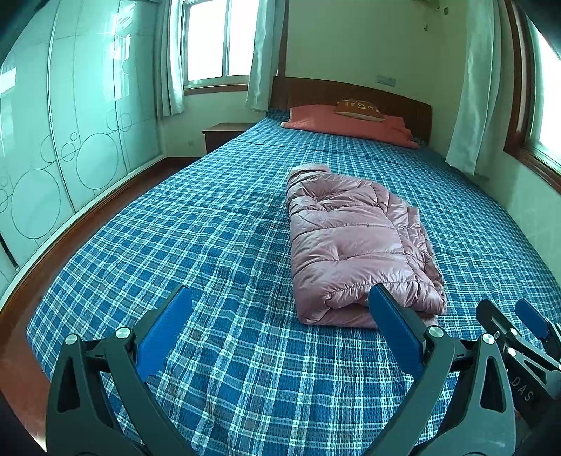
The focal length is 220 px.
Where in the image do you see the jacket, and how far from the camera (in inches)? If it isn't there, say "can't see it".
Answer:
(353, 245), 12 inches
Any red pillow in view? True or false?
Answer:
True
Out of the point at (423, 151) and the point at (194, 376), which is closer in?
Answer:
The point at (194, 376)
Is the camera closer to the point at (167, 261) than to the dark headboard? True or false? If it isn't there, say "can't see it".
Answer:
True
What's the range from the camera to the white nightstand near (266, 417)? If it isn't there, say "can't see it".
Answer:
can't see it
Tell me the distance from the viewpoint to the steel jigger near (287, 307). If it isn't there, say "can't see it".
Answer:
can't see it
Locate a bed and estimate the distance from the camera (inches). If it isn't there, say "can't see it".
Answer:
(217, 252), 15 inches
